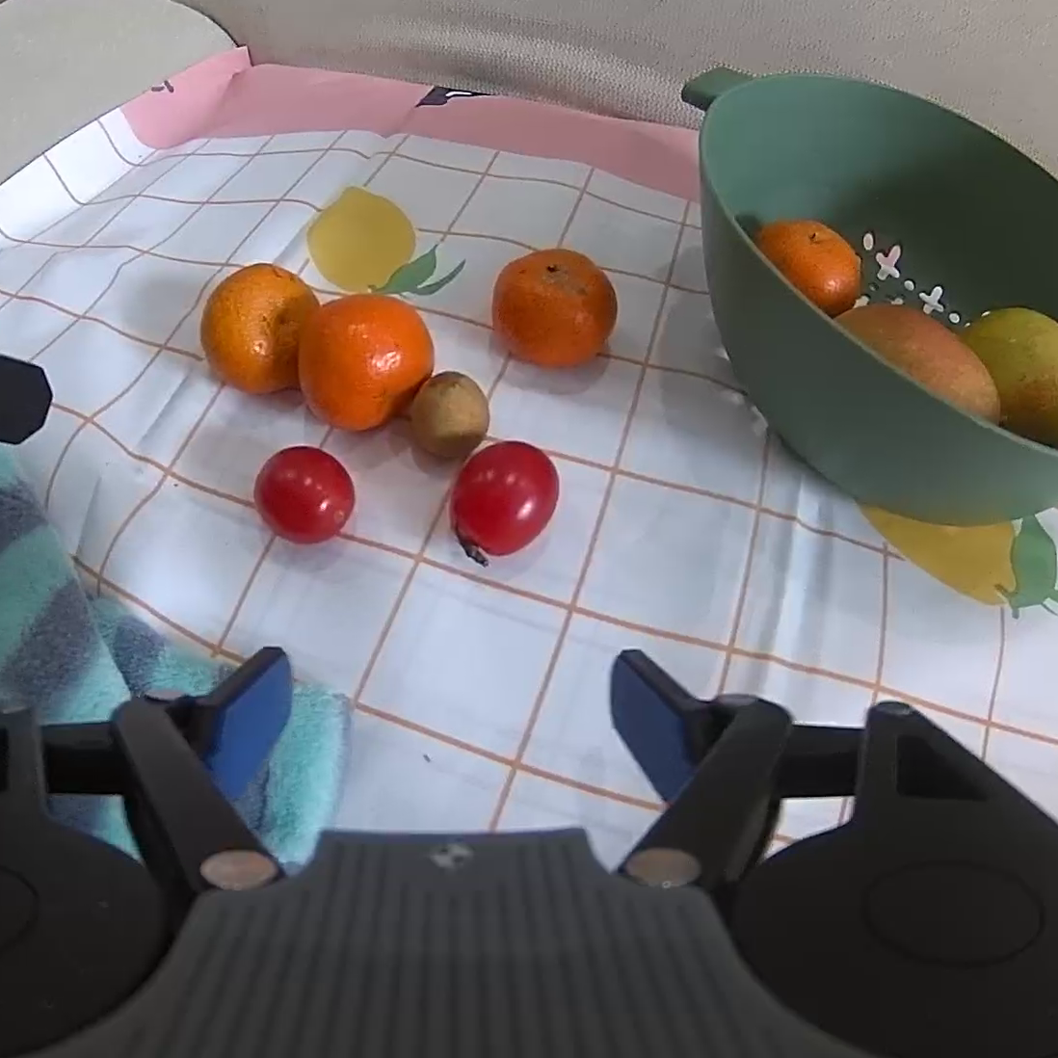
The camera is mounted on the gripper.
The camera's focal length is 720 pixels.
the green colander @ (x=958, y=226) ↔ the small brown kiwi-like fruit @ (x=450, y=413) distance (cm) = 25.3
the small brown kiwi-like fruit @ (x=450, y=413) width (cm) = 2.5
